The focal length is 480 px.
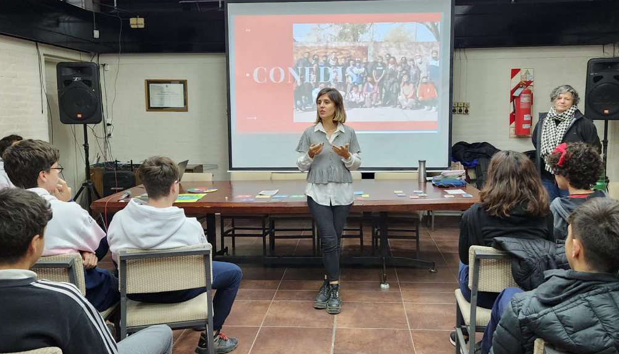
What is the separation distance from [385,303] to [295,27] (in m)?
3.47

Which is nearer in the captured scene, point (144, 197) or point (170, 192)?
point (170, 192)

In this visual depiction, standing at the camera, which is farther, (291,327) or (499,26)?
(499,26)

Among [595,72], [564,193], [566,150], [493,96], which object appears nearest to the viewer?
[566,150]

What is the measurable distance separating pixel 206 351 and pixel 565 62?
5535 mm

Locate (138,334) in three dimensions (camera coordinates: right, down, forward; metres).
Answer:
(-0.66, 0.61, 1.88)

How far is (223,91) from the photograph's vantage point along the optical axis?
6540mm

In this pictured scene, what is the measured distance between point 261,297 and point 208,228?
2.81 feet

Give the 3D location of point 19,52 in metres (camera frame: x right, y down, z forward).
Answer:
(-3.08, -1.32, 5.27)

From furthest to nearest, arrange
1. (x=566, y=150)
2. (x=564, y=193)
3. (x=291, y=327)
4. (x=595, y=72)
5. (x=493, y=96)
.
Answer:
(x=493, y=96) → (x=595, y=72) → (x=564, y=193) → (x=291, y=327) → (x=566, y=150)

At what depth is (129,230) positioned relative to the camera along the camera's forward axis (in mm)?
2206

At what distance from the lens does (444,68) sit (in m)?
5.39

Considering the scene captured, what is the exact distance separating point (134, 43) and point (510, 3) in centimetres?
484

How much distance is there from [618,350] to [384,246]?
267 centimetres

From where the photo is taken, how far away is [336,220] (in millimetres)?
3326

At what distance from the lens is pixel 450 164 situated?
5550 millimetres

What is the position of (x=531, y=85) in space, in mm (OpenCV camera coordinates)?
(2829, -1162, 5948)

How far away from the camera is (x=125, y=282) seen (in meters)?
2.13

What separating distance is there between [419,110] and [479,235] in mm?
3545

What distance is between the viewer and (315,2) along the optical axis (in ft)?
17.9

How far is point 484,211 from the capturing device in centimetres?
213

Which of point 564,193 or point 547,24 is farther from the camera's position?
point 547,24

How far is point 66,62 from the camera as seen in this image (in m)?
5.58
